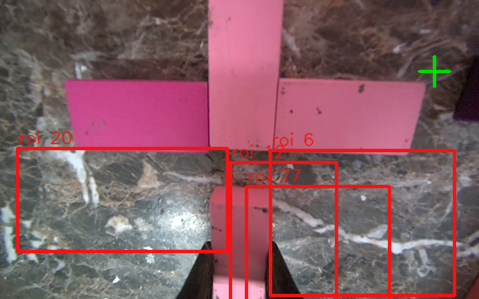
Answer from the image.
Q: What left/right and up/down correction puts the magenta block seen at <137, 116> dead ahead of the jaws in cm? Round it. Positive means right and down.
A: -4, -7
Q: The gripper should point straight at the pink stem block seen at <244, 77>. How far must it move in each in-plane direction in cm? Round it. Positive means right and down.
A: +0, -8
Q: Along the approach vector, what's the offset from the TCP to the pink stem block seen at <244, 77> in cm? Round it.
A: 1
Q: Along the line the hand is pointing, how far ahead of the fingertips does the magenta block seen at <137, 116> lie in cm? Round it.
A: 1
